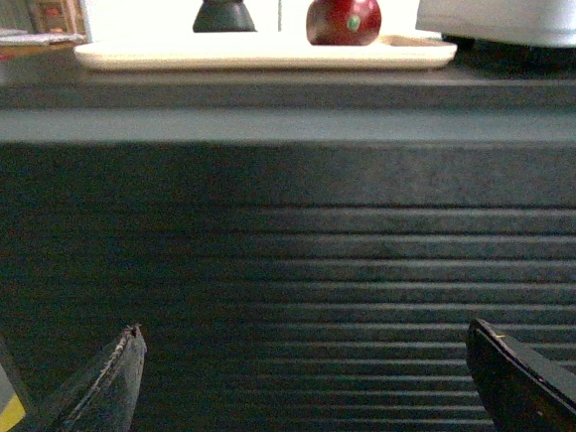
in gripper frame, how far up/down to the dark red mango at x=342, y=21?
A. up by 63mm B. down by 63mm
A
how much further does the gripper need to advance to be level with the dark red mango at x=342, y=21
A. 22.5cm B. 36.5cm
B
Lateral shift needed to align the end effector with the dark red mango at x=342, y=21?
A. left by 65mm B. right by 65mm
B
